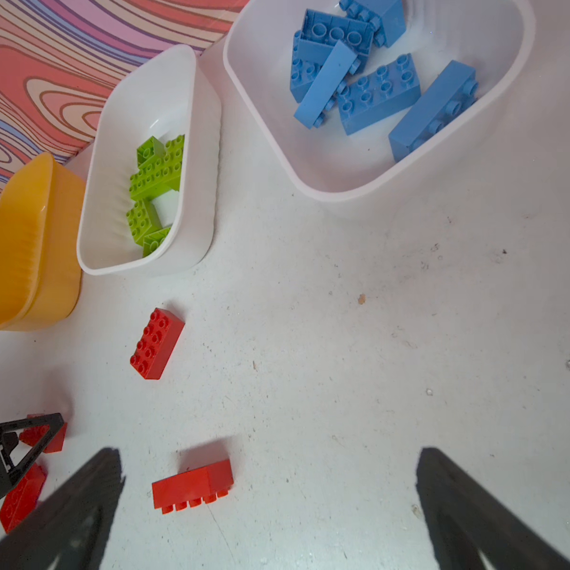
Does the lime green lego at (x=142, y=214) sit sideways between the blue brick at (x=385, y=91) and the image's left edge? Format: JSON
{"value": "yes"}
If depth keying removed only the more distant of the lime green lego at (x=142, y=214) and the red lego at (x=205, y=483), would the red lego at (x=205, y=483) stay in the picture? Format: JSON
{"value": "yes"}
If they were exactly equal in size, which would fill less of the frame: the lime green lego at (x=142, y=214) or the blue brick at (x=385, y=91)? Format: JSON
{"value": "the lime green lego"}
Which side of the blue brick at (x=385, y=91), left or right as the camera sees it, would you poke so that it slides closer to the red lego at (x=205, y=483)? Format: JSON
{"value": "right"}
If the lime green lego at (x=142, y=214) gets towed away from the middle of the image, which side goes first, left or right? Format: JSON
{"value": "left"}
